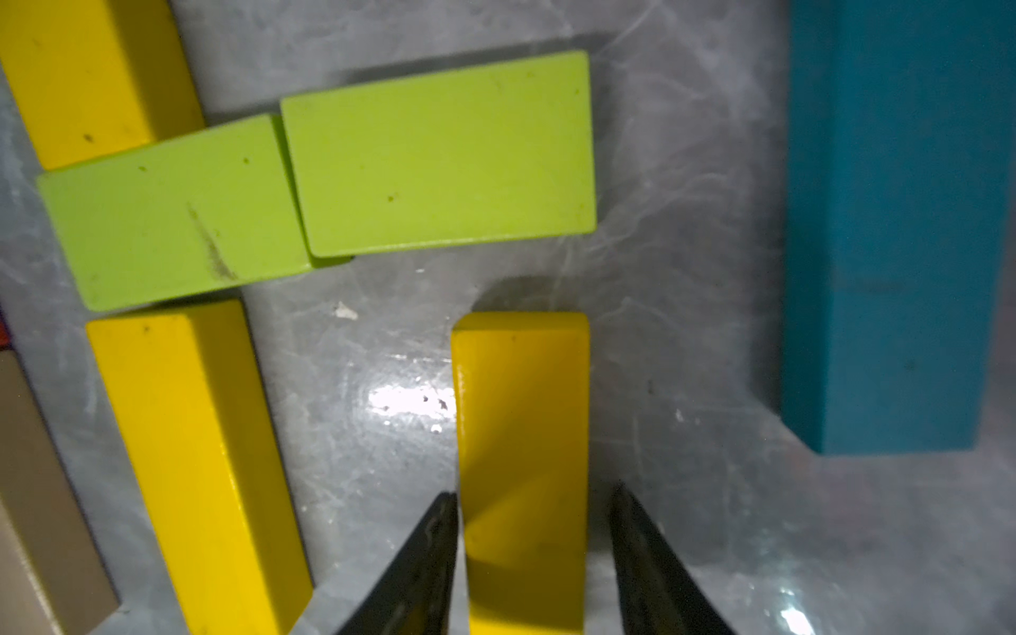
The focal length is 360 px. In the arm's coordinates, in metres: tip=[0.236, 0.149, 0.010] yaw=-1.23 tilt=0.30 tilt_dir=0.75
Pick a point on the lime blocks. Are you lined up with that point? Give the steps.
Lime blocks: at (384, 165)
Spot straight below the gripper: (522, 513)
Gap right in the image ≈ -0.025 m
Gap up in the image ≈ 0.081 m
Image right, in the arm's axes = (cos(yaw), sin(yaw)) = (cos(-1.23), sin(-1.23)) = (0.334, -0.942)
Image up, in the arm's axes = (-sin(yaw), cos(yaw)) = (0.942, 0.334)
Move = gap right · image right + gap up · image up = -0.025 · (0.334, -0.942) + 0.081 · (0.942, 0.334) = (0.068, 0.051) m
Target = tip + move = (0.236, 0.149) + (0.068, 0.051) = (0.304, 0.200) m
Distance to move = √(0.068² + 0.051²) = 0.085 m
Lined up (within 0.02 m)? 0.085 ≥ 0.02, so no
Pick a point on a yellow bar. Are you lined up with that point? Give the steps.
Yellow bar: at (522, 395)
Spot straight below the gripper: (522, 513)
Gap right in the image ≈ 0.002 m
Gap up in the image ≈ 0.038 m
Image right, in the arm's axes = (cos(yaw), sin(yaw)) = (cos(-1.23), sin(-1.23)) = (0.334, -0.942)
Image up, in the arm's axes = (-sin(yaw), cos(yaw)) = (0.942, 0.334)
Move = gap right · image right + gap up · image up = 0.002 · (0.334, -0.942) + 0.038 · (0.942, 0.334) = (0.036, 0.011) m
Target = tip + move = (0.236, 0.149) + (0.036, 0.011) = (0.272, 0.160) m
Distance to move = √(0.036² + 0.011²) = 0.038 m
Lined up (within 0.02 m)? 0.038 ≥ 0.02, so no
